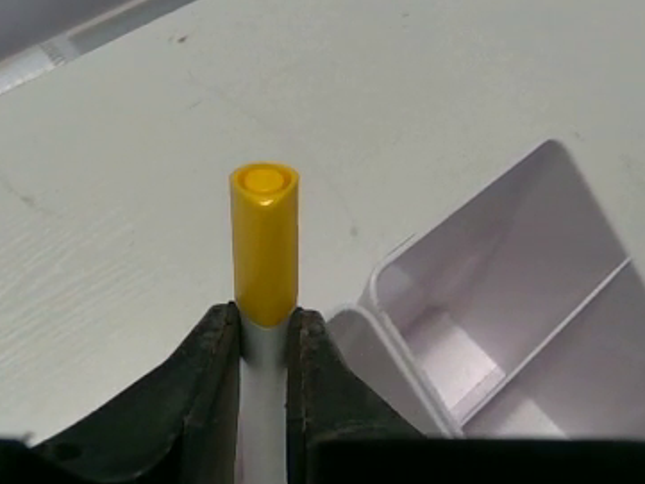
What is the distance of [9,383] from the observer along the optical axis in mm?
304

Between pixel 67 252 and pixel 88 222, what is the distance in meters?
0.02

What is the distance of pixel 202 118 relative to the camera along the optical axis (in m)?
0.39

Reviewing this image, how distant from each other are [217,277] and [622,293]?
0.598ft

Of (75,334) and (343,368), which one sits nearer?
(343,368)

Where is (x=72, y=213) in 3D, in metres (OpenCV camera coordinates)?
(-0.126, -0.014, 0.348)

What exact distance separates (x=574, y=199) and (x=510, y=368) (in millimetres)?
113

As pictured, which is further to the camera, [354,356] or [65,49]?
[65,49]

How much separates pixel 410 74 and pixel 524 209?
187 millimetres

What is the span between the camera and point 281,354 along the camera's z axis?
0.14m

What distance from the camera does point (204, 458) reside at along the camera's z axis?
8.7 centimetres

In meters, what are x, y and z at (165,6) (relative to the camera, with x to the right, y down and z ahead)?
(-0.098, -0.146, 0.432)

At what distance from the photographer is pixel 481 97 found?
0.42m

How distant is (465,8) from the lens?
1.511 feet

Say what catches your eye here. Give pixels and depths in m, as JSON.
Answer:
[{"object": "yellow cap", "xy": [267, 242], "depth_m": 0.125}, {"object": "white four-compartment containers", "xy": [549, 177], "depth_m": 0.250}]

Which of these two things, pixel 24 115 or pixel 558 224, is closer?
pixel 558 224

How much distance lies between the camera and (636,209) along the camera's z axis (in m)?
0.40

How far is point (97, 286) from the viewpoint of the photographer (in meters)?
0.33
